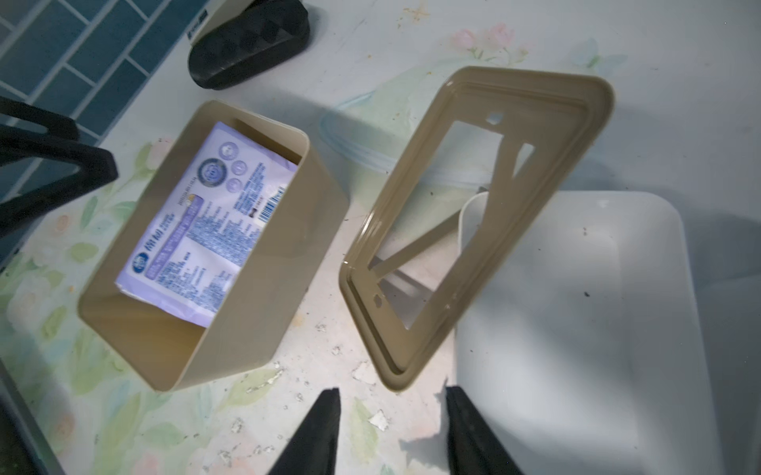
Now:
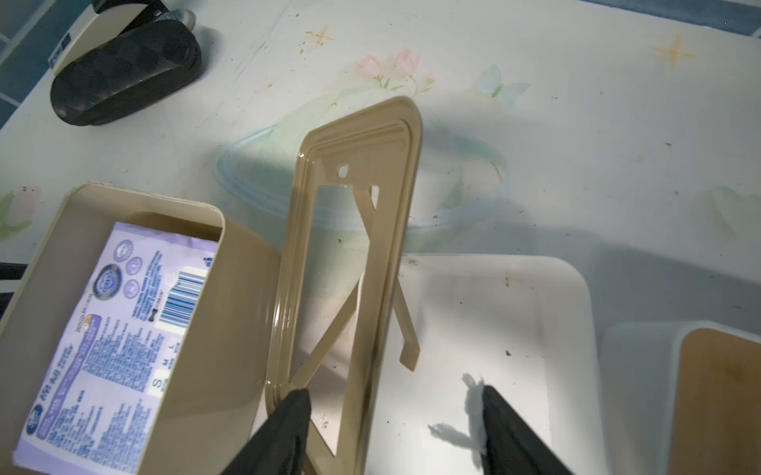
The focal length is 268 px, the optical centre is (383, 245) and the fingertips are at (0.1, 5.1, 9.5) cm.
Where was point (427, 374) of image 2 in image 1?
[501, 305]
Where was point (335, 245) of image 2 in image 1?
[426, 196]
